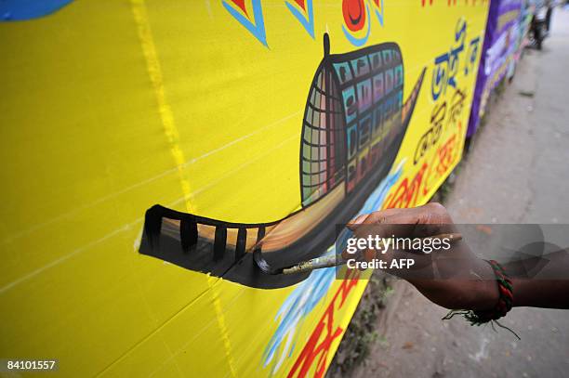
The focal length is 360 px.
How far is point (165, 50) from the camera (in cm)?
25.5
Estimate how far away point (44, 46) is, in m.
0.207
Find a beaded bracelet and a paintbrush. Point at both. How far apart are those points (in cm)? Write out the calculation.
Beaded bracelet: pixel (498, 306), depth ≈ 36.2 cm
Paintbrush: pixel (343, 261), depth ≈ 34.7 cm
Gap across the image ≈ 16.4 cm
Depth gap = 36.2 − 34.7 = 1.5 cm
Straight-line distance = √(gap across the image² + depth gap²) = √(16.4² + 1.5²) = 16.5 cm
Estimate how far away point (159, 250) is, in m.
0.288
